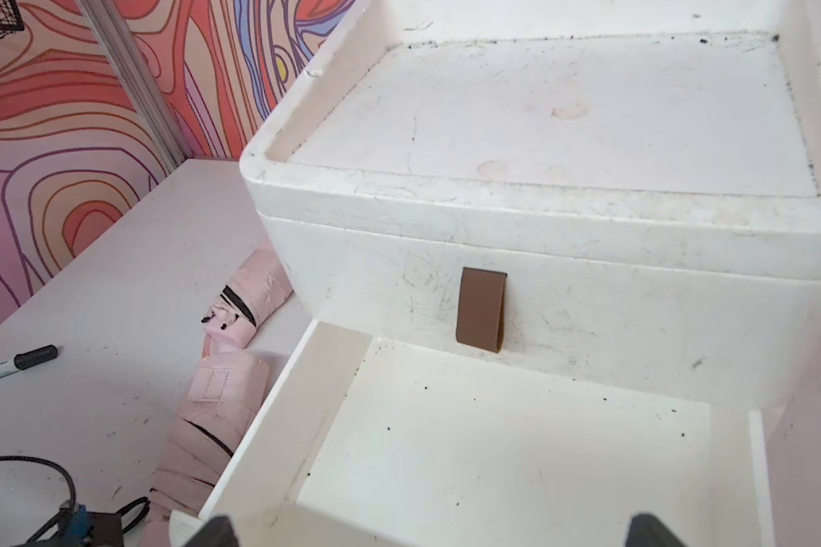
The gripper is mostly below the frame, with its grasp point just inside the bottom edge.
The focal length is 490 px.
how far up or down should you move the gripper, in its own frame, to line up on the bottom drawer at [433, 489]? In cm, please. 15.9 cm down
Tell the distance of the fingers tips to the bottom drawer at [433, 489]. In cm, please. about 21.5 cm
